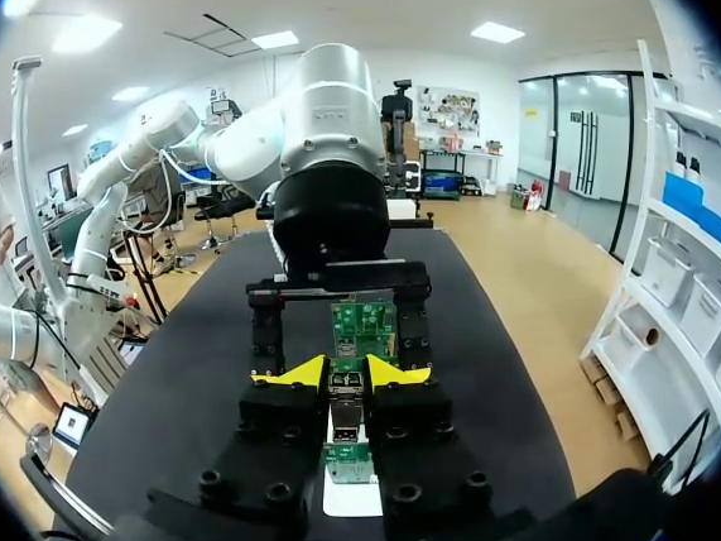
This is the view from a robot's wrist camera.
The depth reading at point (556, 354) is 3.9 ft.
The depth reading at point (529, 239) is 8.2 ft.
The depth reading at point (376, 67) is 10.7 ft.
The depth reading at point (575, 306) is 5.0 ft.
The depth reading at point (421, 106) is 11.8 ft.
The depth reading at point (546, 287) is 5.7 ft.
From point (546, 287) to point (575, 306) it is 1.0 ft.
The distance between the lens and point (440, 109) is 11.8 ft.
